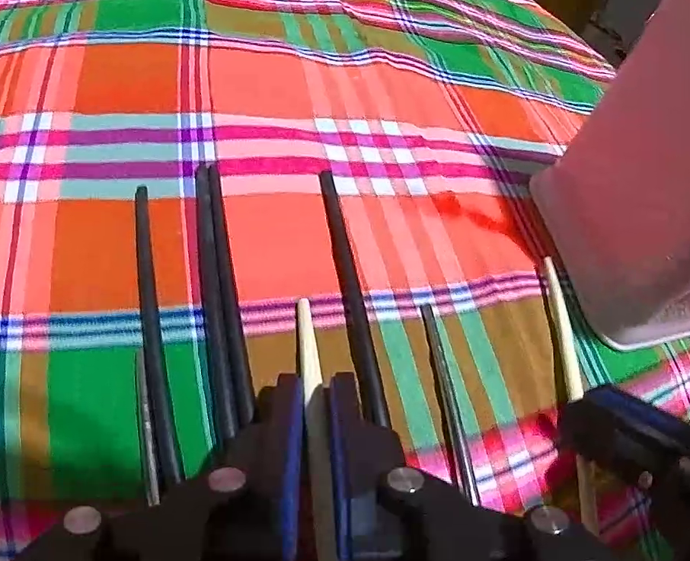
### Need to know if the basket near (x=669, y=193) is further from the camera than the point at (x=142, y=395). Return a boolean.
true

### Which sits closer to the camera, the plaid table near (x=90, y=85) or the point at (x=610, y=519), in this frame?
the point at (x=610, y=519)

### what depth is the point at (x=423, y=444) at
13.1 cm

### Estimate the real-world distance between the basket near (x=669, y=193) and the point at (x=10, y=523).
23.1 cm

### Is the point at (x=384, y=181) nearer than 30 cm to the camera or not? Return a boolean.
true

